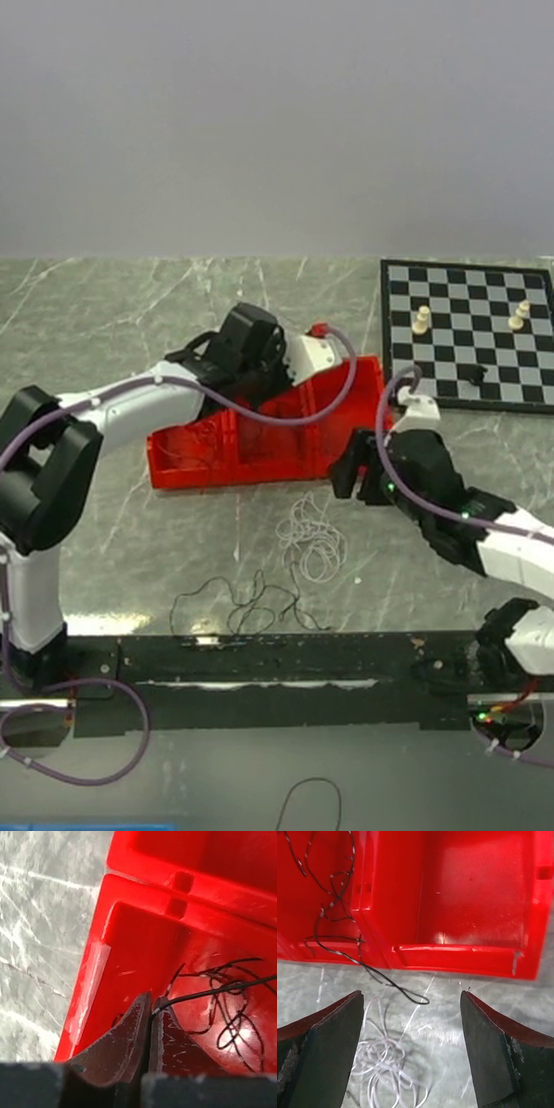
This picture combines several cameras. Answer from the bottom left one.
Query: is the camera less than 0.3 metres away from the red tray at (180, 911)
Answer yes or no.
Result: yes
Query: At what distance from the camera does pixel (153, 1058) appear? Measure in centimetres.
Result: Close to 8.6 centimetres.
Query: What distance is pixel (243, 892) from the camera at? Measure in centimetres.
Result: Estimated at 12.3 centimetres.
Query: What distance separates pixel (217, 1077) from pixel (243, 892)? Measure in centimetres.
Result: 10.1 centimetres or so.
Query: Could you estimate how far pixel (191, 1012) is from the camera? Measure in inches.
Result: It's about 8.6 inches away.
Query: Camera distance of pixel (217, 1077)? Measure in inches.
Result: Estimated at 1.3 inches.
